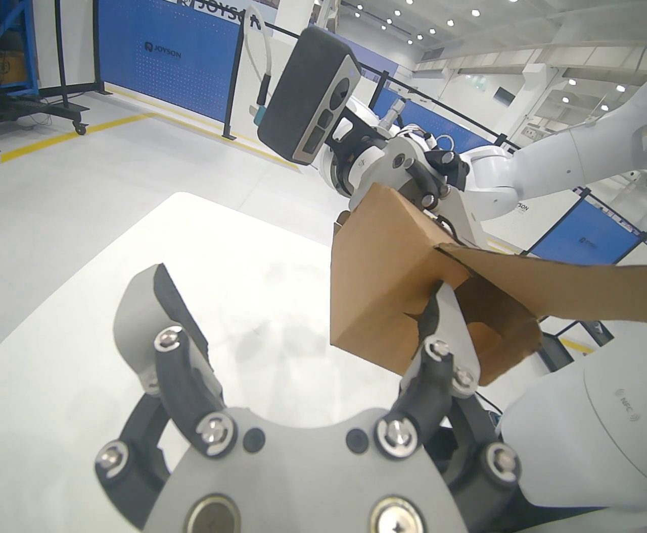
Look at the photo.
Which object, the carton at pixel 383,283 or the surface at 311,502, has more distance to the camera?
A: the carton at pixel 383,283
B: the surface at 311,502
A
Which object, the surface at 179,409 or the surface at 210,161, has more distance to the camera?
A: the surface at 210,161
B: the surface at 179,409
A
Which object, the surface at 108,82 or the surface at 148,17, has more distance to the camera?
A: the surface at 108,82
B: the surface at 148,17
A
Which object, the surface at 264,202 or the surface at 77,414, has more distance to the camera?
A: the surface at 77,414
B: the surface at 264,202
B
